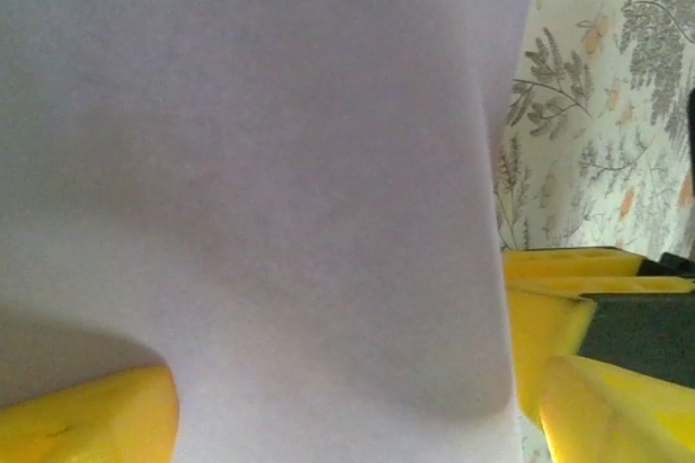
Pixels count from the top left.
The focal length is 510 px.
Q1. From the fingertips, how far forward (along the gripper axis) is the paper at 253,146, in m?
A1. 0.016m

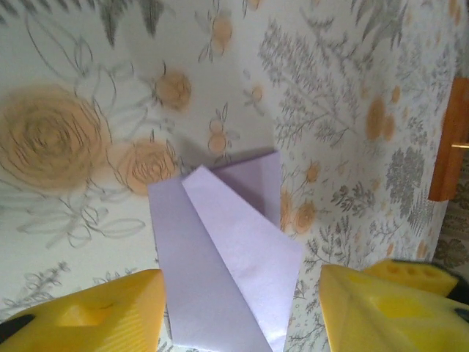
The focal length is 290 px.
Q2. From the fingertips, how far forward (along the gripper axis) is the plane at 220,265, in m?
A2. 0.064m

